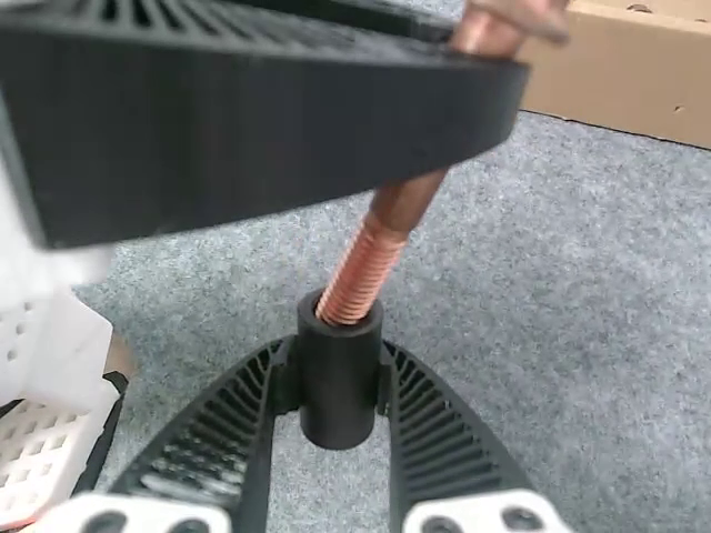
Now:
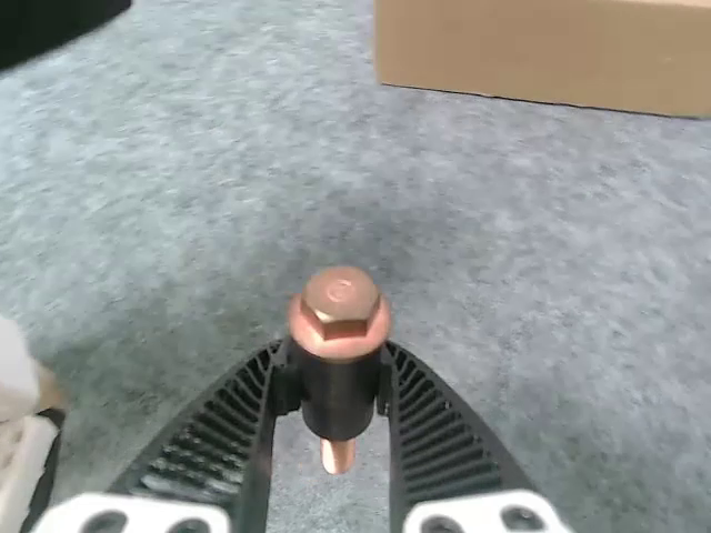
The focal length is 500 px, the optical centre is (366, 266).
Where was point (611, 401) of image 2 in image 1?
[668, 444]
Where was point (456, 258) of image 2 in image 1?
[520, 278]
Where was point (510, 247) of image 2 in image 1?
[577, 274]
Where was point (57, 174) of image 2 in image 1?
hidden
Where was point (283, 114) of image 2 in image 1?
hidden
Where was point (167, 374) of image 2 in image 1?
[226, 355]
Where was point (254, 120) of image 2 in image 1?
hidden
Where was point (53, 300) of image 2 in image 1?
[127, 270]
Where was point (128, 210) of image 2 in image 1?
hidden
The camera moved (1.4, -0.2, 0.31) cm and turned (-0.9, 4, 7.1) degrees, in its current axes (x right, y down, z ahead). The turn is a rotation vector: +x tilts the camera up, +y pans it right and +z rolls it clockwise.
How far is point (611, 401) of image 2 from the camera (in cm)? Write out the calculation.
Same point in image 1: (668, 444)
Lens distortion: small
Corrected for the turn = (668, 444) rotated by (0.9, -4, -7.1) degrees = (639, 394)
Disparity in x = 639 - 611 = 28 px
Pixels from centre = 639 - 366 = 273 px
Depth = (focal length * move right - pixels from centre * move ahead) / disparity = (500 * 1.4 - 273 * 0.31) / 28 = (700 - 84.63) / 28 = 615.37 / 28 = 22.0 cm
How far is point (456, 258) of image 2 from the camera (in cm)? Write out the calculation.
Same point in image 1: (520, 278)
Lens distortion: small
Corrected for the turn = (520, 278) rotated by (0.9, -4, -7.1) degrees = (482, 253)
Disparity in x = 482 - 456 = 26 px
Pixels from centre = 482 - 366 = 116 px
Depth = (focal length * move right - pixels from centre * move ahead) / disparity = (500 * 1.4 - 116 * 0.31) / 26 = (700 - 35.96) / 26 = 664.04 / 26 = 25.5 cm
